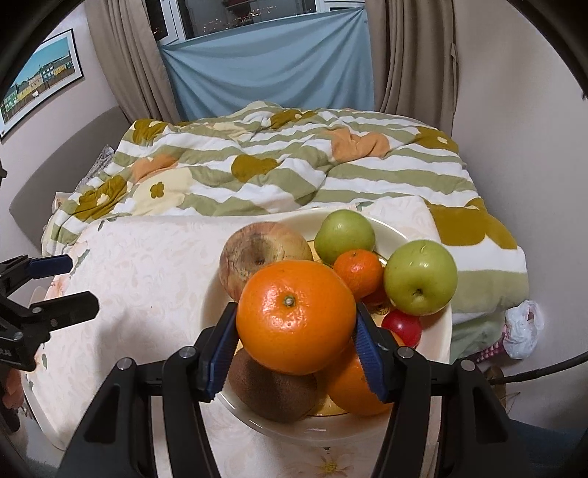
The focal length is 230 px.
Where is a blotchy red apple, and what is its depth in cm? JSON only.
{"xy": [260, 244], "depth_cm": 15.8}
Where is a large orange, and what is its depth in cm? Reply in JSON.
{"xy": [297, 309], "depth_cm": 8.9}
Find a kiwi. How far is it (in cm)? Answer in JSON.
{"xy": [278, 397], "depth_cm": 11.5}
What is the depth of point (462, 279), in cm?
30.1
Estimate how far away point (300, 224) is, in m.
0.221
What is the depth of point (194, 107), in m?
1.255
